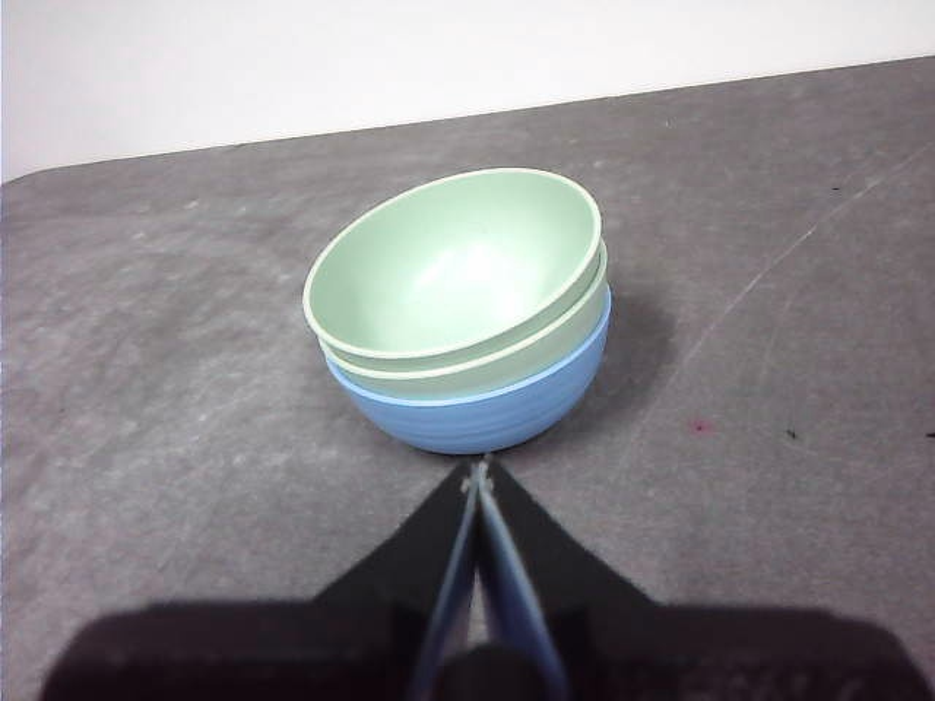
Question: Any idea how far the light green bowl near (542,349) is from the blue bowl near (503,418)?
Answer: 0.034 m or so.

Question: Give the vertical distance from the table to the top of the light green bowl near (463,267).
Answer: It reaches 0.093 m.

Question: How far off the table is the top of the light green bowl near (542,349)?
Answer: It reaches 0.070 m.

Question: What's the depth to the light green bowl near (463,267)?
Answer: 0.370 m, roughly.

